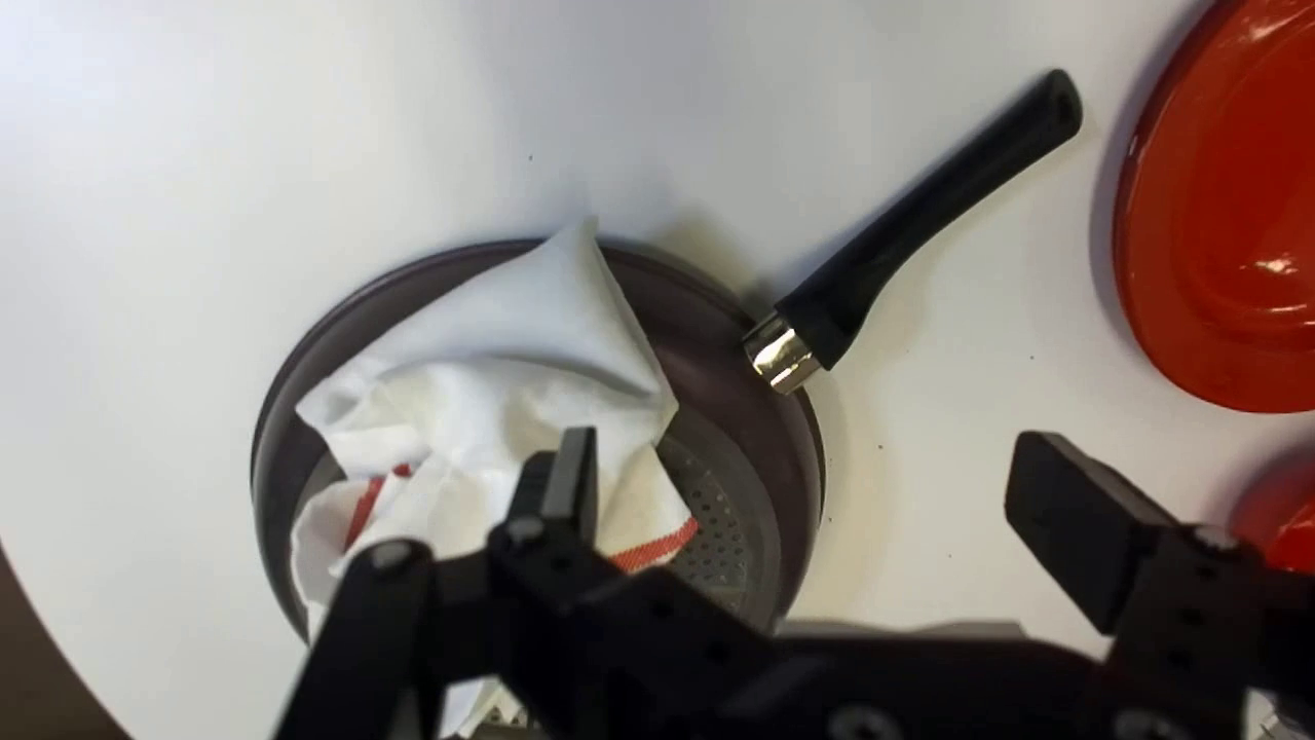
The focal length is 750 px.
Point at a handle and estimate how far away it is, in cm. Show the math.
Pixel: (925, 210)
Endpoints: (759, 372), (1080, 96)
Size in the image = sqrt((1080 - 759)^2 + (372 - 96)^2) = 423 px
Actual size ≈ 20.0 cm
Distance from the camera = focal length * actual size / size in the image = 750 * 20.0 / 423 = 35.5 cm
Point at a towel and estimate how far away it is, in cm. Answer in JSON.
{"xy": [513, 401], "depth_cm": 28.2}
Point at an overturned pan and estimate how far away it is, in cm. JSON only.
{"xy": [718, 401], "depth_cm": 33.7}
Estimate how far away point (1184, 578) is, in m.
0.102
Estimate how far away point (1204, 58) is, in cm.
34.8
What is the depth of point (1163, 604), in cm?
9.4
